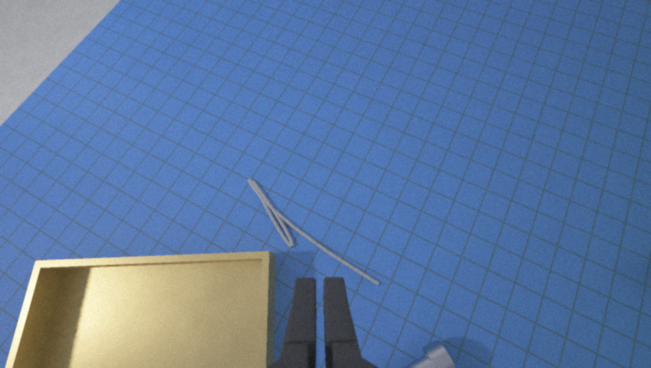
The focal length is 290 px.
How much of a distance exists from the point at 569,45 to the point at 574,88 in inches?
2.82

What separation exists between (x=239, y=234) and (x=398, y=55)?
12.90 inches

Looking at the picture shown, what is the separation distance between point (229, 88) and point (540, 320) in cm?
46.5

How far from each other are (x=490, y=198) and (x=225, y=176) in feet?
1.057

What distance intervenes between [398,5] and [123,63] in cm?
42.6

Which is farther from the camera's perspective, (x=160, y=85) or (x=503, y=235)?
(x=160, y=85)

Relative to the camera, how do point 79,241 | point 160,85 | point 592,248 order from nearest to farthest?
1. point 592,248
2. point 79,241
3. point 160,85

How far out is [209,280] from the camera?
32.8 centimetres

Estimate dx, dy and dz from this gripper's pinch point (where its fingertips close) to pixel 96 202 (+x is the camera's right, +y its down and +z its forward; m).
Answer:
(-0.288, -0.029, 0.233)

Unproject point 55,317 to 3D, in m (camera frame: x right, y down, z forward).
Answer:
(-0.299, 0.149, 0.325)

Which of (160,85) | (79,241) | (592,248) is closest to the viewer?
(592,248)

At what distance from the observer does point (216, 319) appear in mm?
314

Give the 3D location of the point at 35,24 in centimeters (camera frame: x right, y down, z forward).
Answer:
(-139.4, -77.0, 140.8)

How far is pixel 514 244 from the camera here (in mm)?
324

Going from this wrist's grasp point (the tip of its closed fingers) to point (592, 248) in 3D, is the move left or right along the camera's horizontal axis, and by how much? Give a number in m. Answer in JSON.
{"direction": "right", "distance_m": 0.292}

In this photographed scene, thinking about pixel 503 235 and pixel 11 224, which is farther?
pixel 11 224

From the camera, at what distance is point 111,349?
1.019 ft

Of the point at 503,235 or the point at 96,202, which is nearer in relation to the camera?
the point at 503,235

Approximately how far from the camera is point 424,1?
44.9cm

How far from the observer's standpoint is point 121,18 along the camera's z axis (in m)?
0.475

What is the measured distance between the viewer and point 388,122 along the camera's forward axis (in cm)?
38.3

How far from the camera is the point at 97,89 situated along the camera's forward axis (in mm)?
431

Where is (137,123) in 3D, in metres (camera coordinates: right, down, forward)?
(-0.261, -0.084, 0.406)

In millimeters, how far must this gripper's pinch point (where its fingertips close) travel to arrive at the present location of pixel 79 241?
367

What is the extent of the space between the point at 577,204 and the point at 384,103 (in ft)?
0.833

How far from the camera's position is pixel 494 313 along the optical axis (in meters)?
0.303
